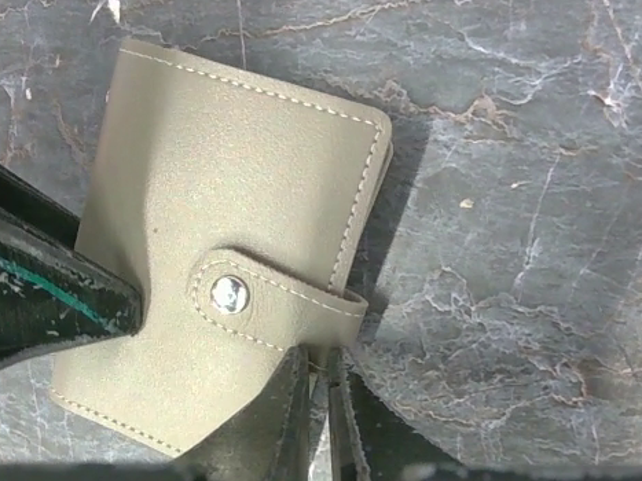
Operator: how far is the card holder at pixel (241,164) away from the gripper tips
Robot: Approximately 5.1 centimeters
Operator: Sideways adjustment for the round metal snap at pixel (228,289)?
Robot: Left 2.2 centimeters
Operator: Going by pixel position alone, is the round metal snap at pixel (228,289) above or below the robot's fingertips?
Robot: Above
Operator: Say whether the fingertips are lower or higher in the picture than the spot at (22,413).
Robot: Higher
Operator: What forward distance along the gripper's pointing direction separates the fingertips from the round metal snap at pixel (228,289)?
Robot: Approximately 1.2 centimeters
